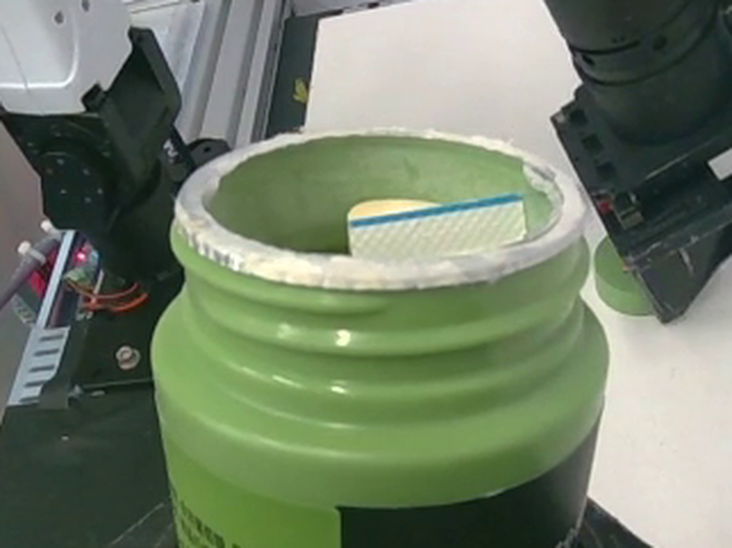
Looking at pixel column 605, row 424 and the open green bottle located at column 376, row 474, the one further back is pixel column 605, row 424.
The camera is separated from pixel column 689, row 110 by 35.7 centimetres.
In camera coordinates, pixel column 60, row 46 has a depth of 42.5 centimetres.
Looking through the camera, pixel column 298, row 289 is about 7.6 centimetres away.
The open green bottle located at column 376, row 474 and pixel column 60, row 46 are 39.2 centimetres apart.
Measured from the camera, pixel column 196, row 503 is 9.1 centimetres away.
